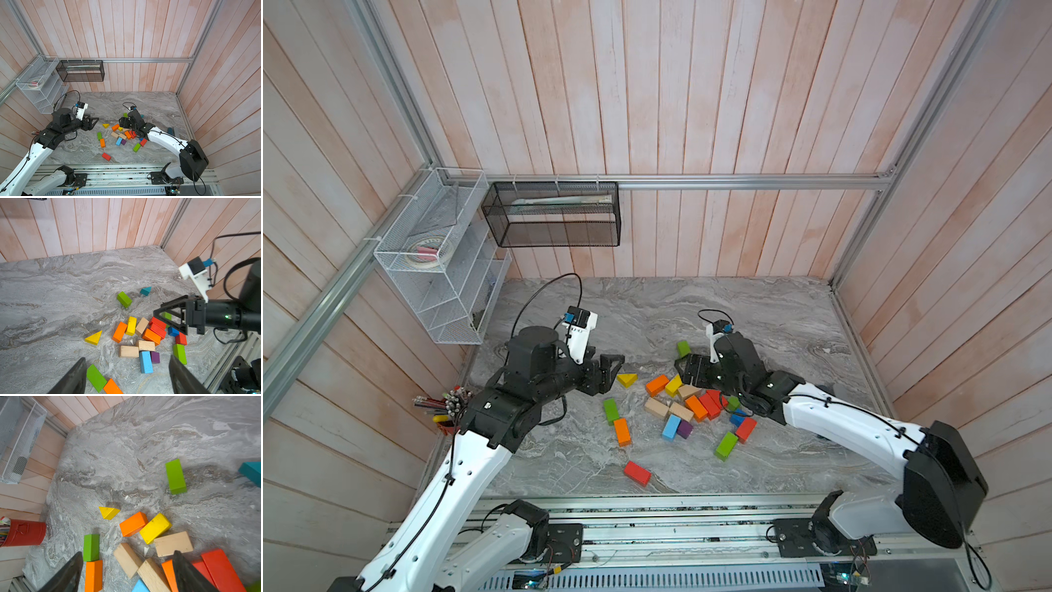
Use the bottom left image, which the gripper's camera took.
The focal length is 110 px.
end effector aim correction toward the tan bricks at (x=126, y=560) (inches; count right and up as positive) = [-0.2, -5.1]
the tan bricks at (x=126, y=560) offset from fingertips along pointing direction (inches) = 3.4
